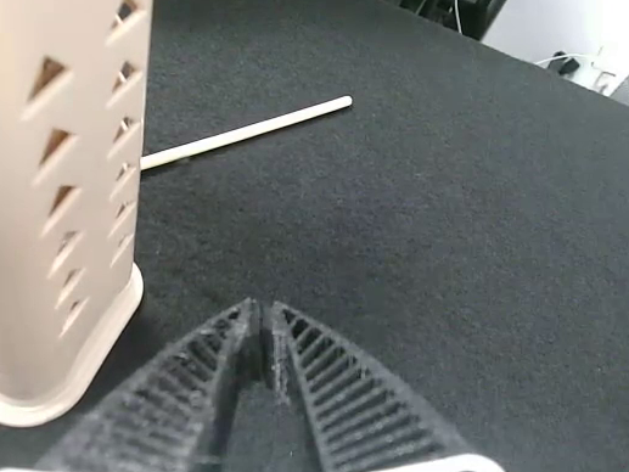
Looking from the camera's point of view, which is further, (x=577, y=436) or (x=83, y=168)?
(x=577, y=436)

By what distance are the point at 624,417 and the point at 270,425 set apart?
15.2 cm

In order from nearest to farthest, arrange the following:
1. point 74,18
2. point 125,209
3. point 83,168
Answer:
point 74,18
point 83,168
point 125,209

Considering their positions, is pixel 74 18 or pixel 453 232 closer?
pixel 74 18

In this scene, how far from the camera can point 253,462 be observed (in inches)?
7.23

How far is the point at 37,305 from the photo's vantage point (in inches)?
5.02

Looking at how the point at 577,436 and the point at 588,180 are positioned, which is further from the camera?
the point at 588,180

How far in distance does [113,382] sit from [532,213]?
0.227 m

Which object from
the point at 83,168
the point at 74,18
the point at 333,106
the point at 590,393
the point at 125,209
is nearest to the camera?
the point at 74,18

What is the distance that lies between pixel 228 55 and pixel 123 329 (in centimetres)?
18.1

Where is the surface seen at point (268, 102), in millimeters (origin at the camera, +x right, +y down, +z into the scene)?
(-25, -73, 299)

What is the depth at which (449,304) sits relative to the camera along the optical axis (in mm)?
249

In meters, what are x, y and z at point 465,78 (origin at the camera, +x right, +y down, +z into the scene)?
(0.101, -0.105, 0.371)

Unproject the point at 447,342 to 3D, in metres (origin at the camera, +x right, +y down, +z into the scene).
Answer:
(0.056, 0.045, 0.236)

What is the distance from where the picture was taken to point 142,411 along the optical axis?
0.309 feet

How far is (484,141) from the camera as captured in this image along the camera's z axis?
1.089 ft

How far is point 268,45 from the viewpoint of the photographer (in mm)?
331

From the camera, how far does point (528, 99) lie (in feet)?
1.232

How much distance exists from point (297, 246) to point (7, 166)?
0.517ft

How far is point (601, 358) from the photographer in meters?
0.254

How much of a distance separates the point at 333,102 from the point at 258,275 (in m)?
0.130

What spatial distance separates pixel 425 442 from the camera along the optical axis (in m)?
0.090

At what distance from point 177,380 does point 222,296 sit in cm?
11.6
